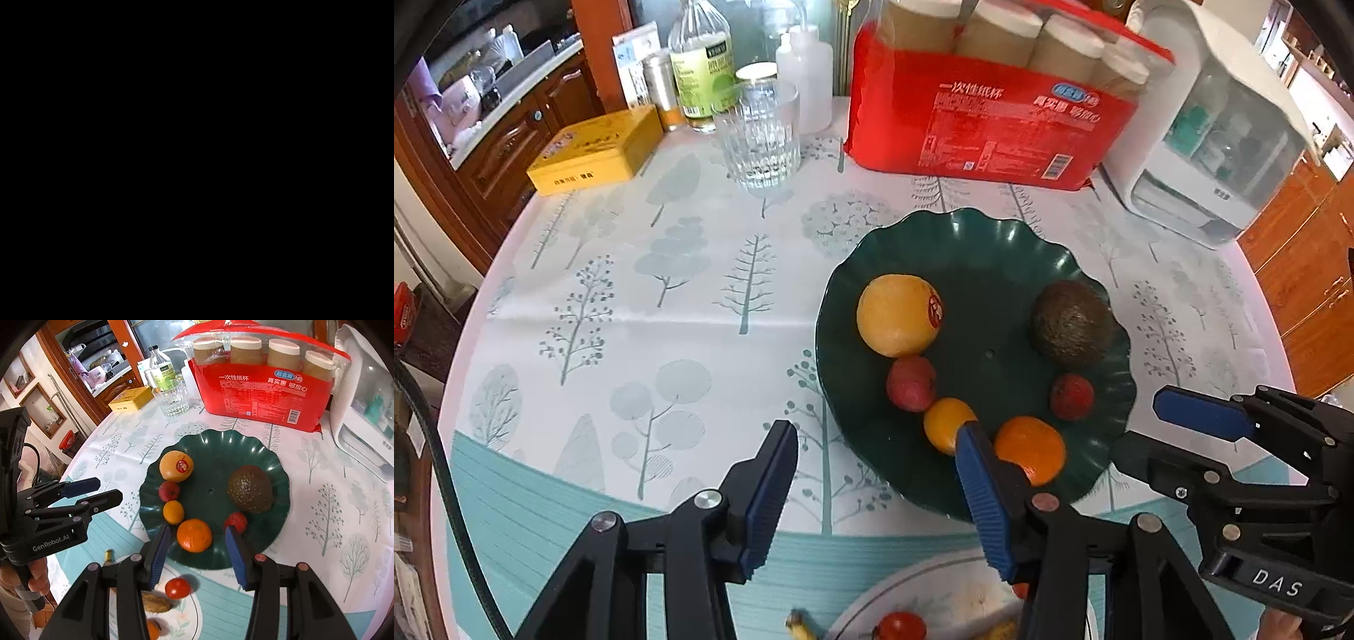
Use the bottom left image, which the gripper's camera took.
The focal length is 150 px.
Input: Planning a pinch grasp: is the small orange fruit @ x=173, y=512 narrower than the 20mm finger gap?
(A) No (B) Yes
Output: (A) No
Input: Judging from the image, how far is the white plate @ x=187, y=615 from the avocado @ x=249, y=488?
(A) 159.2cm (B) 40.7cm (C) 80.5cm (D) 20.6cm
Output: (D) 20.6cm
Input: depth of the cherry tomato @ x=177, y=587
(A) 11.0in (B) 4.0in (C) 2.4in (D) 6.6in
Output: (D) 6.6in
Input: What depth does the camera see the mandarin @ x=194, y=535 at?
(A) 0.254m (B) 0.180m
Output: (B) 0.180m
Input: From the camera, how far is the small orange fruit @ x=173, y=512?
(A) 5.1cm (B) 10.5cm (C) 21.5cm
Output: (C) 21.5cm
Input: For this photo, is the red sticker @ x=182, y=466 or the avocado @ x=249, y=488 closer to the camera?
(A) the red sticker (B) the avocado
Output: (B) the avocado
